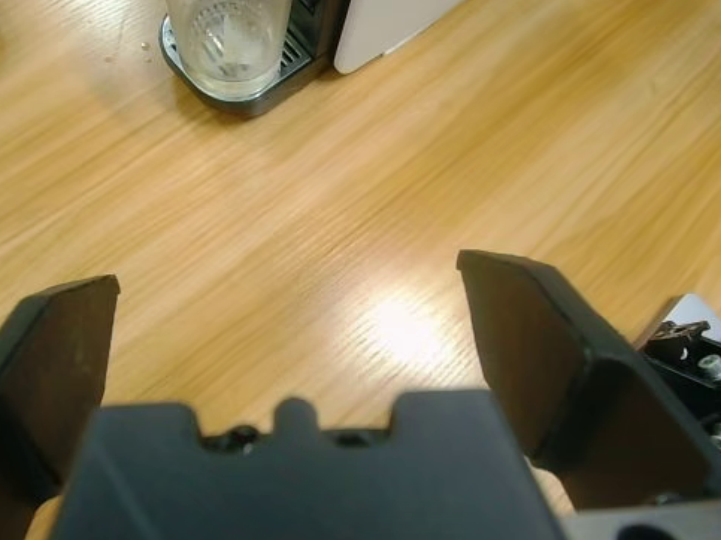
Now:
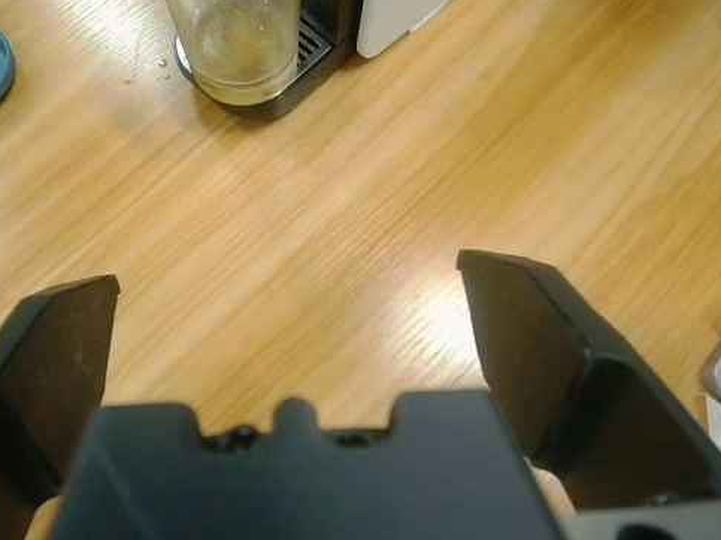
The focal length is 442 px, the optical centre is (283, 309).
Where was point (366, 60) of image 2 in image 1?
[341, 75]
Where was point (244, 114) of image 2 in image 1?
[221, 109]
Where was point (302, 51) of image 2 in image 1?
[284, 59]
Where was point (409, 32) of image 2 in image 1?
[383, 54]
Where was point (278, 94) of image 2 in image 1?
[257, 96]
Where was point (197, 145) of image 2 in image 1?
[173, 132]
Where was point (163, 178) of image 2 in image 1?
[136, 160]
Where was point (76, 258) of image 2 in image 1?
[41, 229]
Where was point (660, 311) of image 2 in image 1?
hidden
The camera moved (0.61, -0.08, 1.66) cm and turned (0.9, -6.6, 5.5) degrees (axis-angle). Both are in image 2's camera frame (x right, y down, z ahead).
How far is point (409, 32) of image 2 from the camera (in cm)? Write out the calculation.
Same point in image 1: (383, 54)
Lens distortion: small
With the camera's turn undone = (383, 54) rotated by (-0.9, 6.6, -5.5) degrees = (411, 45)
Parallax in y = 45 − 32 = 13 px
Pixels from centre = 45 − 309 = -264 px
Depth = (focal length × move down − pixels from centre × move ahead) / parallax = (442 × (-0.08) − (-264) × 1.66) / 13 = (-35.36 − (-438.24)) / 13 = 402.88 / 13 = 31.0 cm
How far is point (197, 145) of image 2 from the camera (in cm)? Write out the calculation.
Same point in image 1: (173, 132)
Lens distortion: small
With the camera's turn undone = (173, 132) rotated by (-0.9, 6.6, -5.5) degrees = (211, 153)
Parallax in x = 211 − 197 = 14 px
Pixels from centre = 211 − 283 = -72 px
Depth = (focal length × move right − pixels from centre × move ahead) / parallax = (442 × 0.61 − (-72) × 1.66) / 14 = (269.62 − (-119.52)) / 14 = 389.14 / 14 = 27.8 cm
